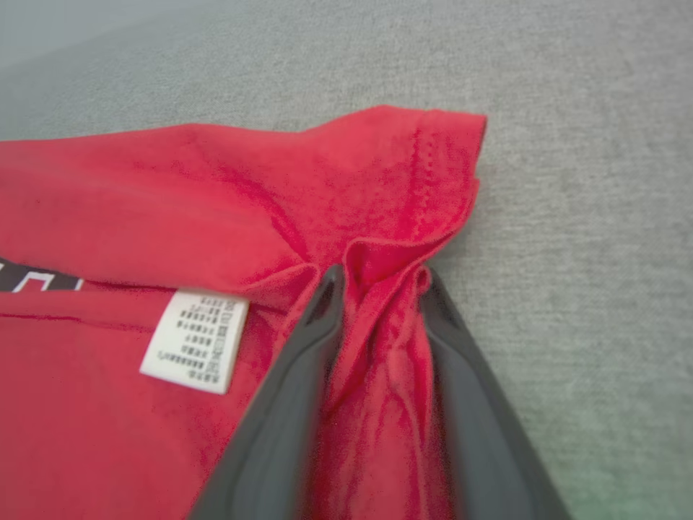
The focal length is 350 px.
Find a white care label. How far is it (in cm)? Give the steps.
Position in the image: (189, 358)
Edges: (182, 384), (205, 291)
Size in the image = sqrt((205 - 182)^2 + (384 - 291)^2) = 96 px
True size: about 2.4 cm
Depth = focal length * true size / size in the image = 350 * 2.4 / 96 = 8.8 cm
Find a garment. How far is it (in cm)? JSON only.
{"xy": [218, 208], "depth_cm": 11.4}
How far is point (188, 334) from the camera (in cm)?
9.2
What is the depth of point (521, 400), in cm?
7.9
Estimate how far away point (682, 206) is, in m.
0.093
